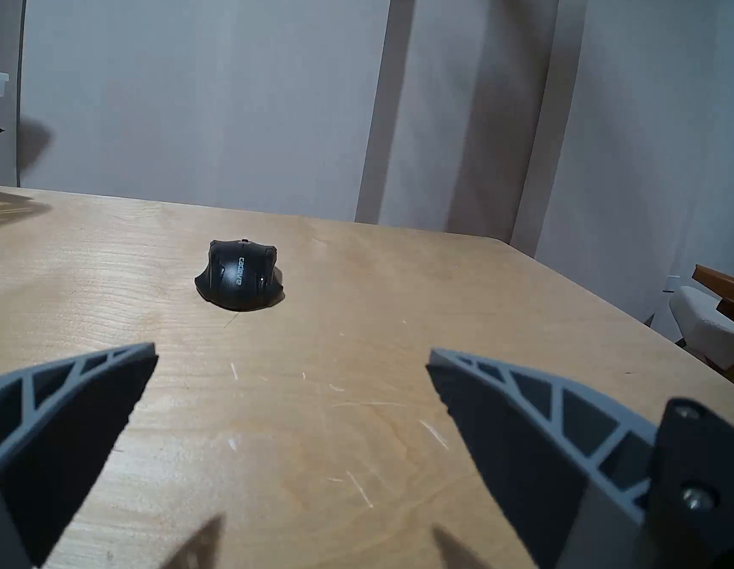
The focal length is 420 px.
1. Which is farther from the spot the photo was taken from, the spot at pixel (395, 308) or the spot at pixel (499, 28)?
spot at pixel (499, 28)
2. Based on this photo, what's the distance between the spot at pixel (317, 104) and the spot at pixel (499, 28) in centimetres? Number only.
89
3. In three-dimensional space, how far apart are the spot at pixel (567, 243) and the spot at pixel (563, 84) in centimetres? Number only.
66
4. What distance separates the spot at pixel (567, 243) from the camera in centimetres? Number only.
183
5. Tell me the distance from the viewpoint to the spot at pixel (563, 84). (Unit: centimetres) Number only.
164
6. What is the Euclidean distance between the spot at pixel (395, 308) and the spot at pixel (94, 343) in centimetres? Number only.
24
